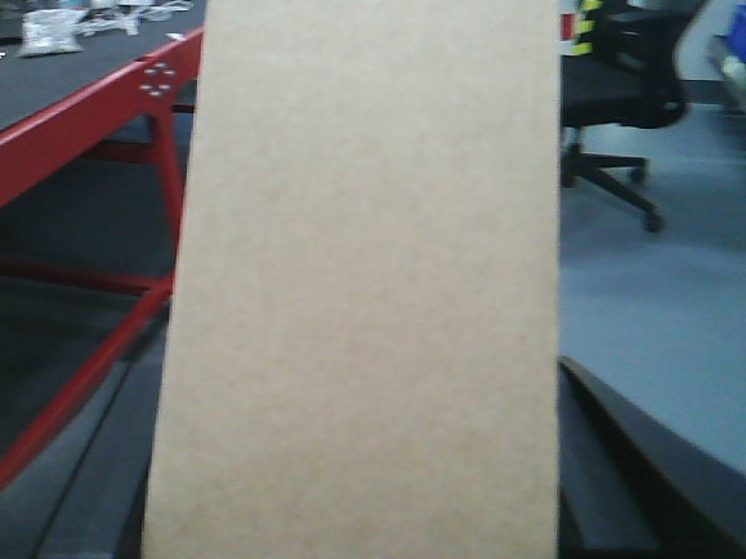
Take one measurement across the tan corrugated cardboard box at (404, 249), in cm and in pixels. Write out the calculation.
Real size ≈ 4.9 cm
Endpoints: (180, 249), (556, 250)
Size in the image = √((556 - 180)² + (250 - 249)²) = 376 px
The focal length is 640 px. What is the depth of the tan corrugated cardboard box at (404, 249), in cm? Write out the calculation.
Depth = focal length · real size / size in the image = 640 · 4.9 / 376 = 8.3 cm
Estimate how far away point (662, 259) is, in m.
2.08
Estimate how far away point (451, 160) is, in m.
0.09
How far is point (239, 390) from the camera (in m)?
0.08
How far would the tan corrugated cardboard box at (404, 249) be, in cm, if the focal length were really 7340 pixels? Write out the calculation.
Depth = focal length · real size / size in the image = 7340 · 4.9 / 376 = 95.7 cm
